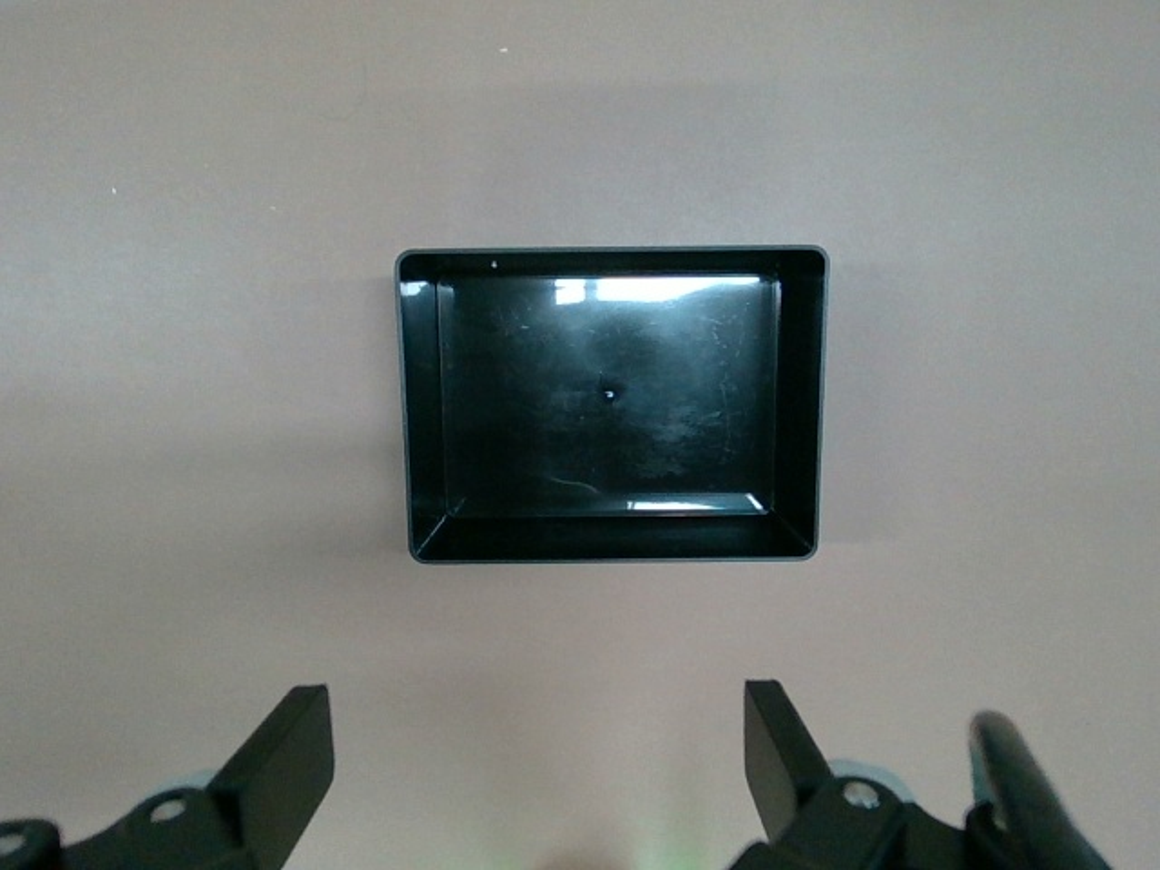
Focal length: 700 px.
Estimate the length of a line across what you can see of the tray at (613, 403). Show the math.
Real size ≈ 33.3 cm
Edge pixels: (405, 406), (821, 402)
Size in pixels = √((821 − 405)² + (406 − 402)²) = 416 px
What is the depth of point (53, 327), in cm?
62.6
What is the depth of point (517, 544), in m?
0.586
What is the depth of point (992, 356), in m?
0.617
